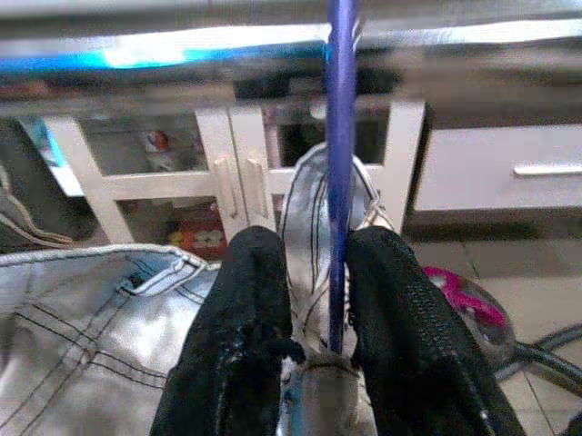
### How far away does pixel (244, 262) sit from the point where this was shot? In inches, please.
3.0in

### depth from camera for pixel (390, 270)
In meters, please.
0.073m

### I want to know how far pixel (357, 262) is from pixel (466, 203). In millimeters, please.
712mm

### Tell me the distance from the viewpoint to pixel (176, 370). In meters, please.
0.064m

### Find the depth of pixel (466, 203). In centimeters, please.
71.5cm

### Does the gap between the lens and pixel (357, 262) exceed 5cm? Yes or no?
Yes

